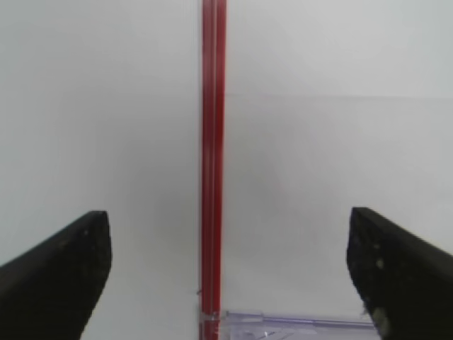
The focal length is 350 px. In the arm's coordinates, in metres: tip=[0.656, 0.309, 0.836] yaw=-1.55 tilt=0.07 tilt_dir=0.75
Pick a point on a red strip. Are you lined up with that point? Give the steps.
Red strip: at (214, 240)
Spot straight below the gripper: (233, 171)
Gap right in the image ≈ -0.011 m
Gap up in the image ≈ -0.042 m
Image right, in the arm's axes = (cos(yaw), sin(yaw)) = (cos(-1.55), sin(-1.55)) = (0.021, -1.000)
Image up, in the arm's axes = (-sin(yaw), cos(yaw)) = (1.000, 0.021)
Move = gap right * image right + gap up * image up = -0.011 * (0.021, -1.000) + (-0.042) * (1.000, 0.021) = (-0.042, 0.010) m
New position = tip + move = (0.656, 0.309) + (-0.042, 0.010) = (0.614, 0.319) m
Length of the move = sqrt((-0.042)^2 + 0.010^2) = 0.043 m
Lined up (within 0.02 m)? 0.043 >= 0.02, so no
